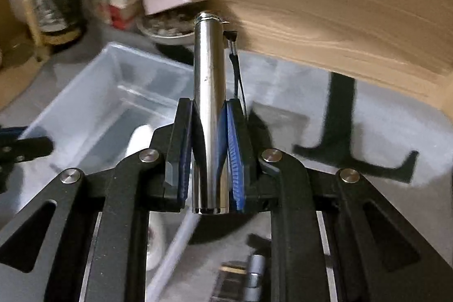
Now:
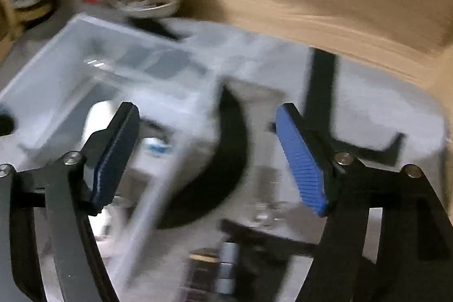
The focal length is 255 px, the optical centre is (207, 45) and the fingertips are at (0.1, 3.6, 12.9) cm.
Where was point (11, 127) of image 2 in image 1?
[50, 148]
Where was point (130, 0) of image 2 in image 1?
[158, 28]
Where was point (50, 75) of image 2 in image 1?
[84, 99]
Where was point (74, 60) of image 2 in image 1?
[107, 85]
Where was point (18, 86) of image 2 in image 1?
[54, 109]
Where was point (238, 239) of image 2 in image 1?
[264, 252]
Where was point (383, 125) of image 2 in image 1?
[398, 144]
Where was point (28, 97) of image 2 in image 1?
[62, 120]
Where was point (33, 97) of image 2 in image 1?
[67, 120]
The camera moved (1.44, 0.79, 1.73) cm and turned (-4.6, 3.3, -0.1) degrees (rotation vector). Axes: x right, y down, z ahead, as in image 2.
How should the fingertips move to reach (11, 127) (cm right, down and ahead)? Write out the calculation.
Same point in image 1: (50, 148)
Lens distortion: too large to triangulate
Depth by eye ≈ 15.5 cm
Right of the camera ≈ -16.0 cm
Down from the camera ≈ 6.7 cm
Offset = (right, down, depth) − fingertips = (-16.0, 6.7, 15.5) − (0.1, 3.6, 12.9) = (-16.1, 3.1, 2.6) cm
Is that point where the fingertips would close? no
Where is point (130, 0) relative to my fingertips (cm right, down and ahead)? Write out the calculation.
Same point in image 1: (158, 28)
Lens distortion: too large to triangulate
Depth by eye ≈ 33.2 cm
Right of the camera ≈ -10.3 cm
Down from the camera ≈ -6.1 cm
Offset = (right, down, depth) − fingertips = (-10.3, -6.1, 33.2) − (0.1, 3.6, 12.9) = (-10.4, -9.7, 20.3) cm
Is that point where the fingertips would close? no
